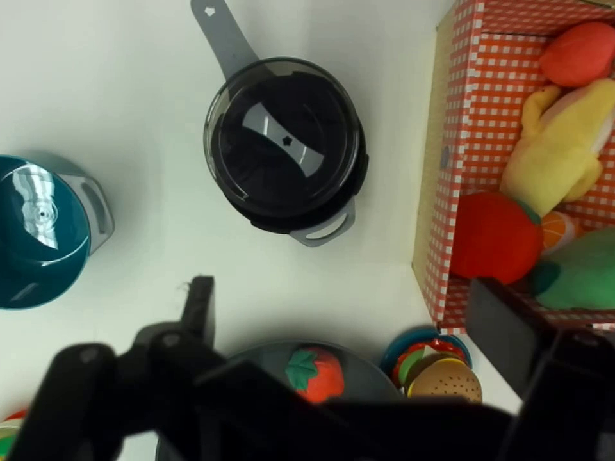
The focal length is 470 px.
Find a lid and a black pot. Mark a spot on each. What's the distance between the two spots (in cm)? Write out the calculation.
Lid: at (278, 137), depth: about 32.5 cm
Black pot: at (256, 214), depth: about 35.3 cm
Offset across the image: about 5.5 cm
Depth offset = 35.3 - 32.5 = 2.8 cm
Total distance = sqrt(offset across the image^2 + depth offset^2) = sqrt(5.5^2 + 2.8^2) = 6.2 cm
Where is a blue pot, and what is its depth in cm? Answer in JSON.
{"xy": [6, 256], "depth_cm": 41.4}
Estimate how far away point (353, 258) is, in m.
0.45
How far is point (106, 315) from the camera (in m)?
0.44
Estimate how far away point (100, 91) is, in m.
0.40
